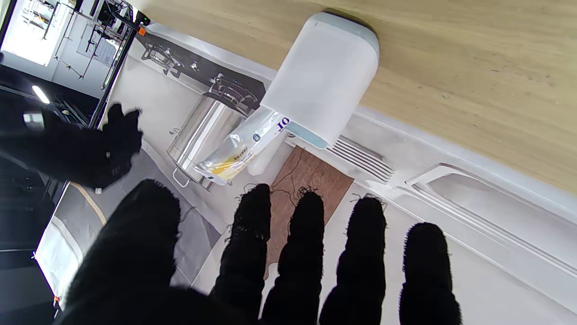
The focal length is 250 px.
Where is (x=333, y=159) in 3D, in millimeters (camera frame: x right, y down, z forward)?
(114, -28, 550)

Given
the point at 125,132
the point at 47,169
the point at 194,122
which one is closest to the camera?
the point at 47,169

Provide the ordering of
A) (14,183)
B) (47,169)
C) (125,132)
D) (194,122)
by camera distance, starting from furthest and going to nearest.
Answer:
1. (14,183)
2. (194,122)
3. (125,132)
4. (47,169)

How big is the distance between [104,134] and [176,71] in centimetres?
64.0

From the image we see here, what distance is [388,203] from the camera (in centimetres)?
51.2

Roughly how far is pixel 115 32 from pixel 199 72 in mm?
4755

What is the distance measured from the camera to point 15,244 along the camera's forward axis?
2.929m

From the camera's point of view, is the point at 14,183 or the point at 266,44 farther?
the point at 14,183

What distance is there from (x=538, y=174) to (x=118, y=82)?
126.5 centimetres

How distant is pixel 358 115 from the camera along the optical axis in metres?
0.529

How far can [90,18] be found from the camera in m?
3.975

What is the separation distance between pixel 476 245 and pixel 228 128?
0.615 m

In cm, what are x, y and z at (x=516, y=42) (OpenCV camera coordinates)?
(15.8, -8.7, 16.3)

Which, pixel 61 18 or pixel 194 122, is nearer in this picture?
pixel 194 122

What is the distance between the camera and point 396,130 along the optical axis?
1.588 feet

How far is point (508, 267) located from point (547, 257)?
2.24 inches

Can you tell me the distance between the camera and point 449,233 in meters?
0.447

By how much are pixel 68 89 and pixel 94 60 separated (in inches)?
28.33

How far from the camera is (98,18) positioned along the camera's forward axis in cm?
401.0

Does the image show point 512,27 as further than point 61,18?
No

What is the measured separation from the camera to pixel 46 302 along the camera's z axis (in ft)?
9.029

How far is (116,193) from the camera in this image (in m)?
0.889

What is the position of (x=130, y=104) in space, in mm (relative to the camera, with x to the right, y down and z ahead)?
(-578, -256, 932)
